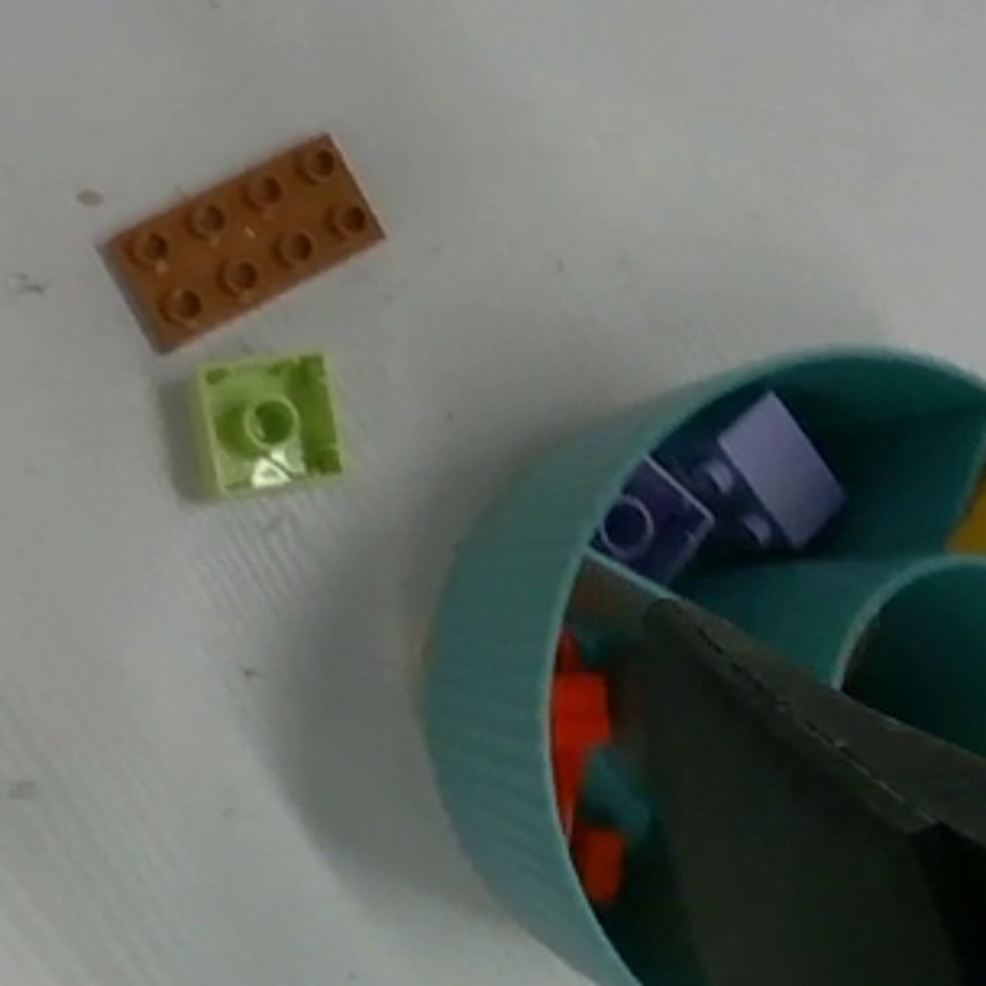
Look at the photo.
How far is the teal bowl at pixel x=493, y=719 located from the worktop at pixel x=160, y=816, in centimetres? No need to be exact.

About 9cm

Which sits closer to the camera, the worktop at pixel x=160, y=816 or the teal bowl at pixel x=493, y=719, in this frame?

The teal bowl

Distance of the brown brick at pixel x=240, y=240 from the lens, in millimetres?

About 316mm

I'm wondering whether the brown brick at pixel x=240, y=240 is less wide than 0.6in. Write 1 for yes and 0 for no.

0

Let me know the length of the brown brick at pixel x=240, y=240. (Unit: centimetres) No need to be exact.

About 7cm

